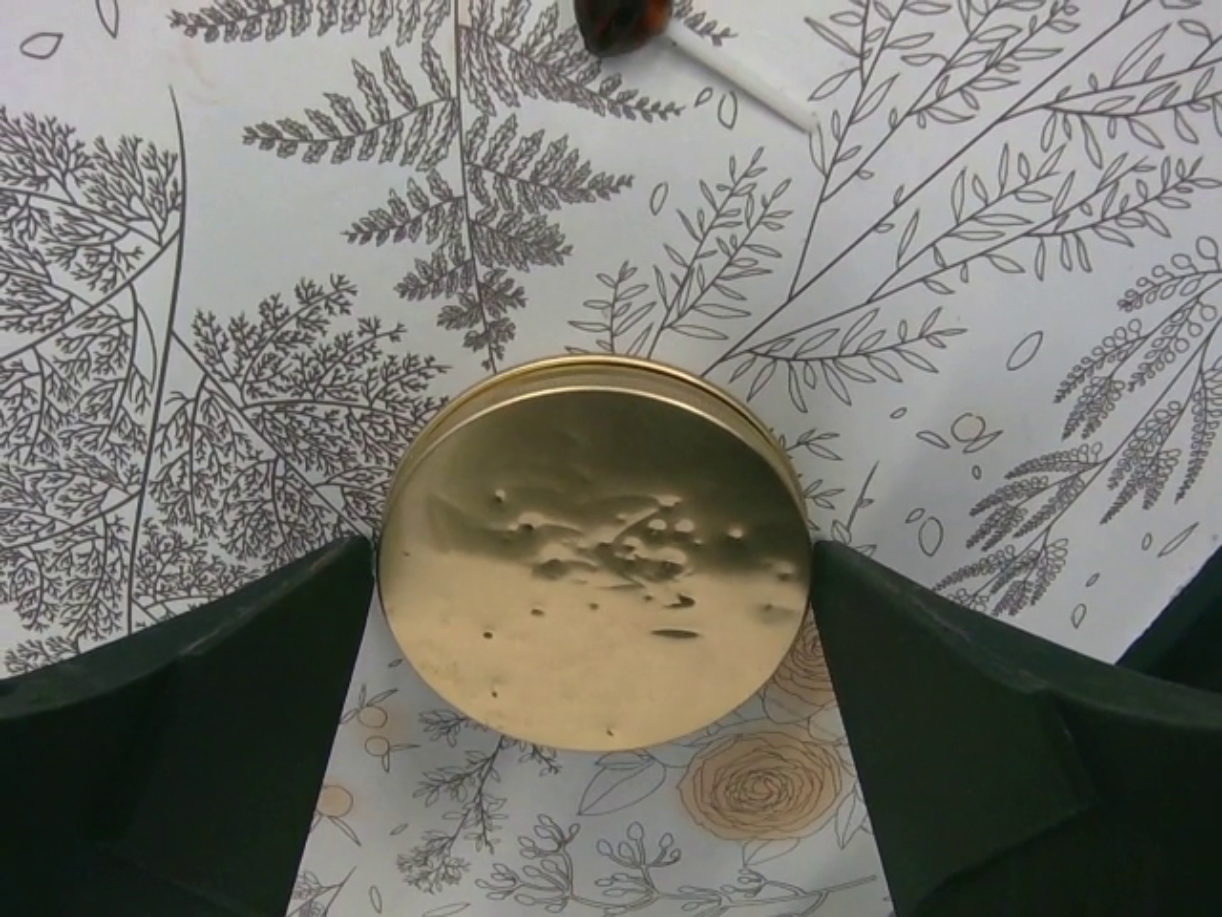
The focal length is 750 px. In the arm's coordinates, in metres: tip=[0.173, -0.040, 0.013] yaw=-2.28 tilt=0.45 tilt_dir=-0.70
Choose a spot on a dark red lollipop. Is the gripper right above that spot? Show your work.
Dark red lollipop: at (604, 39)
Going straight down, the gripper lands at: (589, 556)
Offset right in the image ≈ 0.003 m
Offset up in the image ≈ 0.090 m
Image right, in the arm's axes = (cos(yaw), sin(yaw)) = (cos(-2.28), sin(-2.28)) = (-0.651, -0.759)
Image up, in the arm's axes = (-sin(yaw), cos(yaw)) = (0.759, -0.651)
Move = offset right × image right + offset up × image up = 0.003 × (-0.651, -0.759) + 0.090 × (0.759, -0.651) = (0.066, -0.061) m
New position = tip + move = (0.173, -0.040) + (0.066, -0.061) = (0.239, -0.101) m
Length of the move = √(0.066² + (-0.061)²) = 0.090 m
Lined up (within 0.02 m)? 0.090 ≥ 0.02, so no
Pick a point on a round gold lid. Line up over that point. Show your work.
Round gold lid: at (596, 545)
Going straight down, the gripper lands at: (589, 556)
Offset right in the image ≈ 0.002 m
Offset up in the image ≈ 0.008 m
Image right, in the arm's axes = (cos(yaw), sin(yaw)) = (cos(-2.28), sin(-2.28)) = (-0.651, -0.759)
Image up, in the arm's axes = (-sin(yaw), cos(yaw)) = (0.759, -0.651)
Move = offset right × image right + offset up × image up = 0.002 × (-0.651, -0.759) + 0.008 × (0.759, -0.651) = (0.005, -0.007) m
New position = tip + move = (0.173, -0.040) + (0.005, -0.007) = (0.178, -0.047) m
Length of the move = √(0.005² + (-0.007)²) = 0.009 m
Lined up before the move (within 0.02 m)? 0.009 < 0.02, so yes
